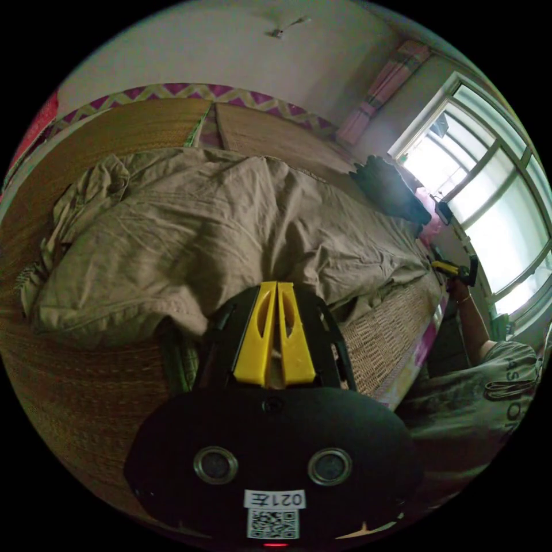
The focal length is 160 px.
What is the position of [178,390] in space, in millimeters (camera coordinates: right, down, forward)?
(-96, 102, 111)

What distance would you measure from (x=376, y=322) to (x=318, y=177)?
0.46 metres

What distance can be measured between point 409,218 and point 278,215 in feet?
2.33

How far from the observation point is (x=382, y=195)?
0.56 m

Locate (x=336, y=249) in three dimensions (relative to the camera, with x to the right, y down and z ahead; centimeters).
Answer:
(9.7, -5.5, 26.9)

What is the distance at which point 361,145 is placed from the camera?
1.29 metres

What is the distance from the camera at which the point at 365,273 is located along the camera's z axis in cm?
27.5

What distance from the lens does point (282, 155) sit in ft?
1.47

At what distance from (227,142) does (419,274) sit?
809mm

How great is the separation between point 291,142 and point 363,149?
4.514ft

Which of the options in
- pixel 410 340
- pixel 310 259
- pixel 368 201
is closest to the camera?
pixel 310 259

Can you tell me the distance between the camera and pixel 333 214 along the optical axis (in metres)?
0.34

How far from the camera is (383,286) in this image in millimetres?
328

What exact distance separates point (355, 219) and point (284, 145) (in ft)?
1.53

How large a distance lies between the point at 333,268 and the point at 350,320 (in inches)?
3.54

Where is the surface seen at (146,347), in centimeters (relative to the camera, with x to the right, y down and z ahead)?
(-12.9, 6.4, 11.4)

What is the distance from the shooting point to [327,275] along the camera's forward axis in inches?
8.83

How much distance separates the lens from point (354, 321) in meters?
0.26

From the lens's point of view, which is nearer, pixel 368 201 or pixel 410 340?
pixel 410 340

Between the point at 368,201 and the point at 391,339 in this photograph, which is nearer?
the point at 391,339

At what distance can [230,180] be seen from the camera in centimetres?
17.9

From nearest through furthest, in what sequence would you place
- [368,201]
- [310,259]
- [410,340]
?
[310,259] < [410,340] < [368,201]

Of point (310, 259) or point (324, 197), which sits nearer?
point (310, 259)
